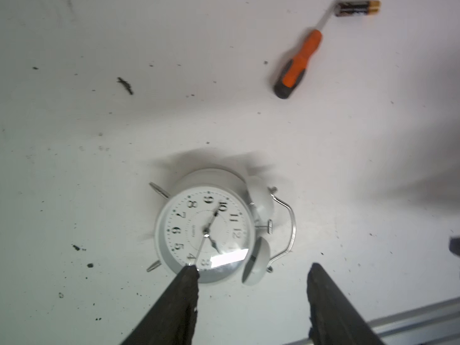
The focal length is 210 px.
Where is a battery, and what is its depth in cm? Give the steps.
Pixel: (355, 7)
Edges: (334, 8), (379, 5)
Apparent size = √((379 - 334)² + (8 - 5)²) = 45 px
True size ≈ 5.3 cm
Depth = focal length × true size / apparent size = 210 × 5.3 / 45 = 24.7 cm
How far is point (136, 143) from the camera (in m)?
0.26
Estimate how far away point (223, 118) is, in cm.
25.9
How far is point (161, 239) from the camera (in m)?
0.22
